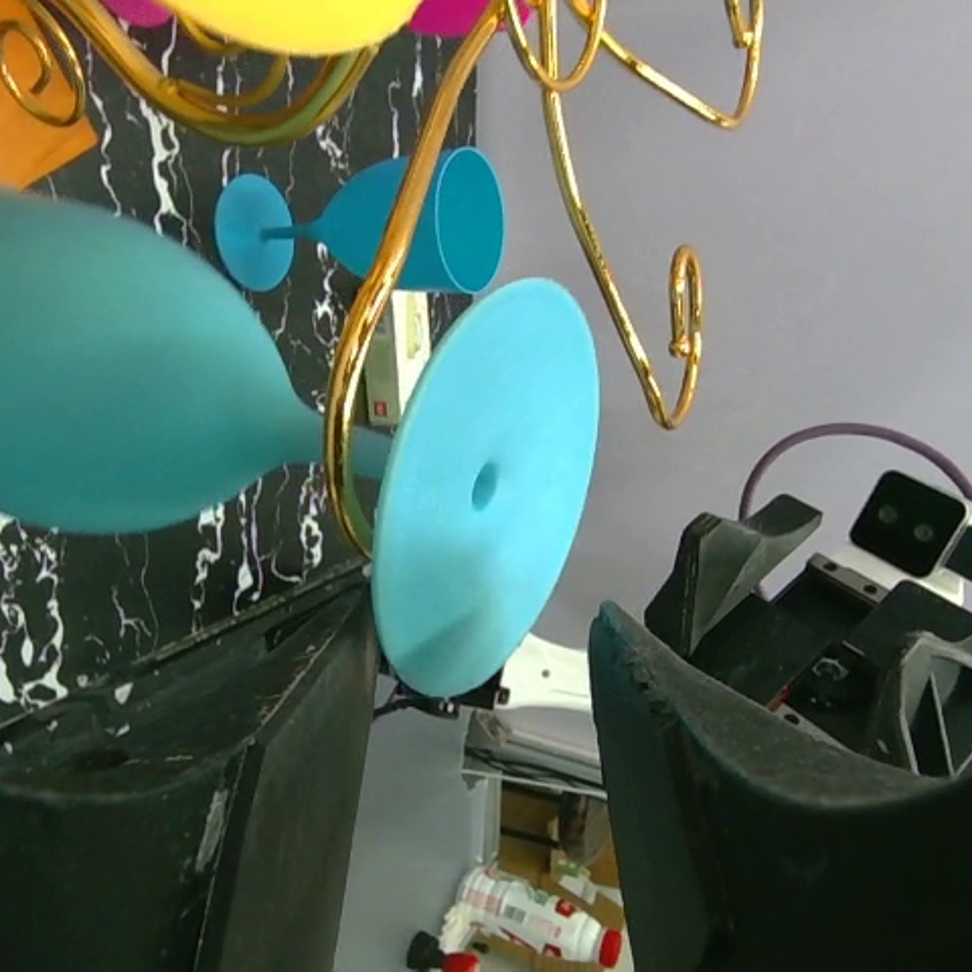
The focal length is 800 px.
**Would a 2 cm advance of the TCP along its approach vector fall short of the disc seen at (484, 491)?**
No

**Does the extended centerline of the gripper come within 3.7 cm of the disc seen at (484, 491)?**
Yes

